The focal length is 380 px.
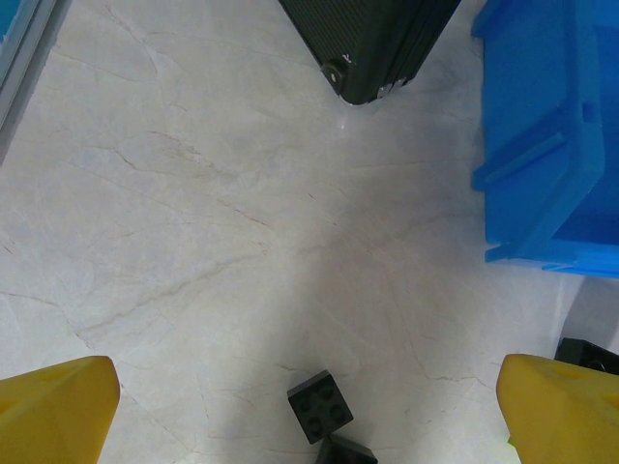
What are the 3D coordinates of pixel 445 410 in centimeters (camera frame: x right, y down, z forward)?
(9.8, 12.3, 26.1)

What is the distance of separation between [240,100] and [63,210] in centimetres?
15.3

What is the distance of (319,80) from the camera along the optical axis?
0.302 metres

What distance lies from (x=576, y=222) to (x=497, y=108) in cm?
11.0

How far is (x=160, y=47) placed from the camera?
29.8 cm

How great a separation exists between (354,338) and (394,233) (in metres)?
0.082

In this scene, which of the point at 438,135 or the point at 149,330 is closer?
the point at 149,330

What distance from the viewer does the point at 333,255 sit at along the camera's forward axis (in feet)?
0.907

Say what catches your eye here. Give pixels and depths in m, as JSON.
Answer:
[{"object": "tiny black cube brick", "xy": [319, 406], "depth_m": 0.239}]

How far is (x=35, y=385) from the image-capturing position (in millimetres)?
74

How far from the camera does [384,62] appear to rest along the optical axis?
0.233 metres

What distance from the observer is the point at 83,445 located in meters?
0.080

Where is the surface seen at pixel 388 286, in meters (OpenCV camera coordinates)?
(0.061, 0.039, 0.275)

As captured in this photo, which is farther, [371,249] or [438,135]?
[438,135]

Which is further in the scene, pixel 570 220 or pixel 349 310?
pixel 570 220

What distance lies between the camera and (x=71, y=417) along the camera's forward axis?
0.249 ft

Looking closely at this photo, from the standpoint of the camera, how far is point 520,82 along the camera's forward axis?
25.2cm

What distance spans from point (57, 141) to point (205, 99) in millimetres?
113
